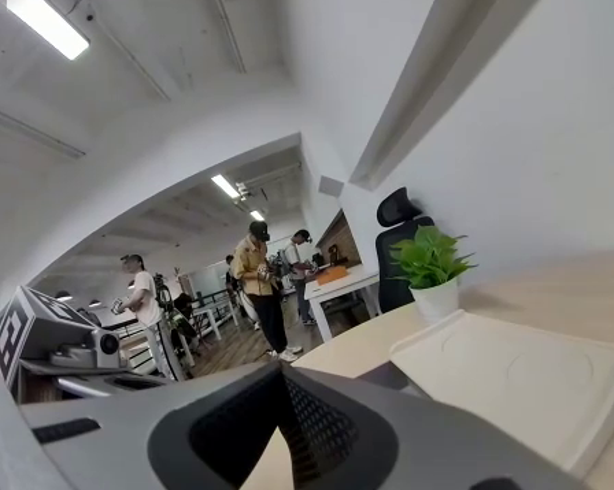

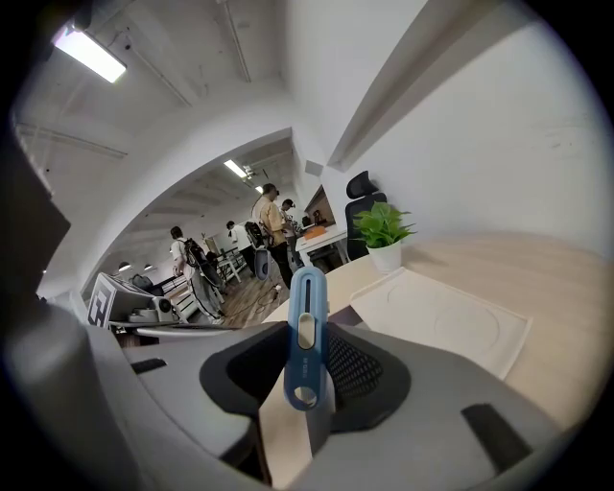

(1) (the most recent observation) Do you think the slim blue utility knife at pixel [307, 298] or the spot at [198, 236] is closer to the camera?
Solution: The slim blue utility knife at pixel [307, 298] is closer to the camera.
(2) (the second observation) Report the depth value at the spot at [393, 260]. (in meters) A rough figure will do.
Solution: Estimated at 0.4 metres.
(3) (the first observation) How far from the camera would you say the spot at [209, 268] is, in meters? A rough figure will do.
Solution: About 4.8 metres.
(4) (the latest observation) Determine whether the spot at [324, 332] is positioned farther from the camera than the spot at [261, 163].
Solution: no
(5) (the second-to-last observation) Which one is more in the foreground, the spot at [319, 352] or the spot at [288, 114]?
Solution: That would be the spot at [319, 352].
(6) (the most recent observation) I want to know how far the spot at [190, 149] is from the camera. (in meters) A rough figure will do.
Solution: Maybe 1.4 metres.
